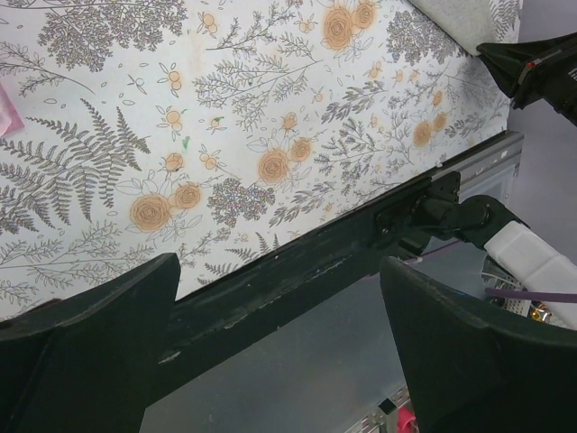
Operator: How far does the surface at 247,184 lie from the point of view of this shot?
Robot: 40.8 cm
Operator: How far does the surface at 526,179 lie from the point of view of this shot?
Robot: 71.7 cm
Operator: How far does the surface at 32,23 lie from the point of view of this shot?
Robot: 26.3 cm
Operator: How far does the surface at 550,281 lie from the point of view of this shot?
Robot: 41.3 cm
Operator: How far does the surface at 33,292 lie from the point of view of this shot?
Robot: 32.9 cm
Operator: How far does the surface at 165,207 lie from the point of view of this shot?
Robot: 36.7 cm
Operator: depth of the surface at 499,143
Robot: 65.6 cm
